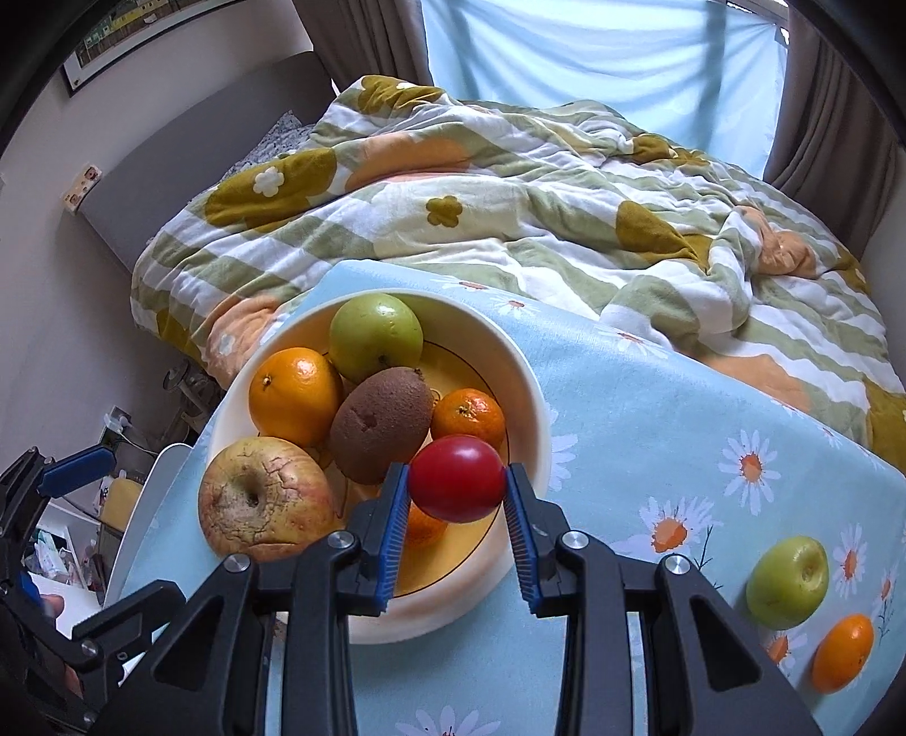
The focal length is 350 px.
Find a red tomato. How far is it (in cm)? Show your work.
Position in the image: (457, 476)
Edge pixels: (408, 478), (505, 478)
Size in the image = 505 - 408 = 97 px
Actual size ~ 3.2 cm
Distance from the camera = focal length * actual size / size in the image = 350 * 3.2 / 97 = 11.5 cm
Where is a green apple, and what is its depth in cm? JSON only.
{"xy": [375, 333], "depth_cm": 17.8}
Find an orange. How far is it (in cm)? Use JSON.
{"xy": [297, 389], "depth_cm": 16.7}
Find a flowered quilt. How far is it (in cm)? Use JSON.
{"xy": [571, 208], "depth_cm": 51.1}
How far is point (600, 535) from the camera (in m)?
0.158
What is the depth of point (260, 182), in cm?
59.8
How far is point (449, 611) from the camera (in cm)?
12.3
